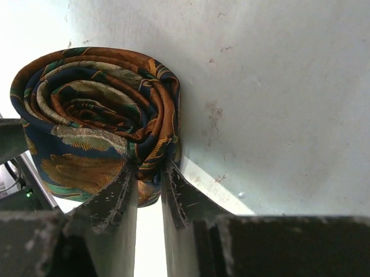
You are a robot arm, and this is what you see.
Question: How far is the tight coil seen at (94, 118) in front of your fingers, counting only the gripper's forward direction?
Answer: 19mm.

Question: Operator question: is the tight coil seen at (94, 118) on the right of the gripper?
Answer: No.

